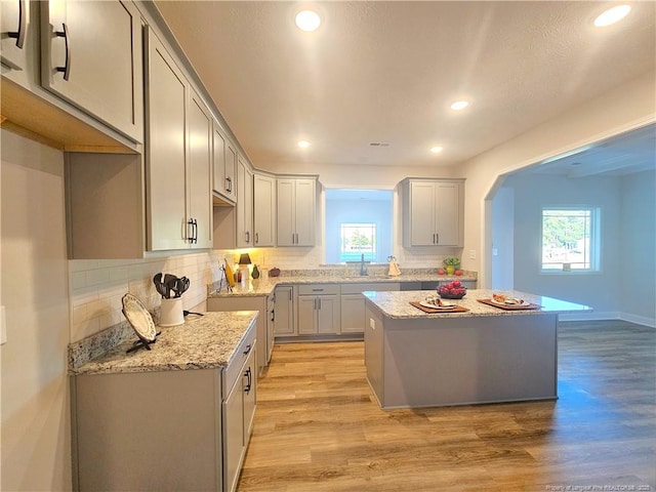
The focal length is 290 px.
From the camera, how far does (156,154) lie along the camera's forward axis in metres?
1.32

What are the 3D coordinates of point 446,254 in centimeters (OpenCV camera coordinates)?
(201, 15, 487)

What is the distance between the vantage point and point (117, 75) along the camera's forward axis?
3.52ft

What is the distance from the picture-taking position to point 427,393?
97.7 inches

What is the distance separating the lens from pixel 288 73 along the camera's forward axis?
84.0 inches

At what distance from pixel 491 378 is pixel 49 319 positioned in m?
3.05

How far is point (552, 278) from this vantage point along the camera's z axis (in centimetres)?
514

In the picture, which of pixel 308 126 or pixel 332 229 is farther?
pixel 332 229

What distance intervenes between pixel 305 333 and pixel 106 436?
113 inches

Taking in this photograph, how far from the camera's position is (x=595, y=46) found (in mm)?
1861

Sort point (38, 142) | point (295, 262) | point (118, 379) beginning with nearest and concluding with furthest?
point (38, 142)
point (118, 379)
point (295, 262)

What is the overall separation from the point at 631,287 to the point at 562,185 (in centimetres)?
215

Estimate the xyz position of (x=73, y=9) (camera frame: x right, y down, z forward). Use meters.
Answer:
(-0.77, -0.71, 0.87)

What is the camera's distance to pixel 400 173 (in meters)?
4.84

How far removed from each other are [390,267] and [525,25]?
3443mm

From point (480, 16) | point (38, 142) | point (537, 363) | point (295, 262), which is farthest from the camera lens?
point (295, 262)

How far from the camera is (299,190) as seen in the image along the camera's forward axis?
429 cm

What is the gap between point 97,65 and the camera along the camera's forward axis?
0.98 meters

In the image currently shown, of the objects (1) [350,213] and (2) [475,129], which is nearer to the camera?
(2) [475,129]

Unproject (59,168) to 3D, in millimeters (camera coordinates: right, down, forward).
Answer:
(-1135, -328, 1214)

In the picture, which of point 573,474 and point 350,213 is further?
point 350,213

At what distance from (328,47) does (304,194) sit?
2.52 m

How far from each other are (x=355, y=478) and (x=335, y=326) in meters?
2.40
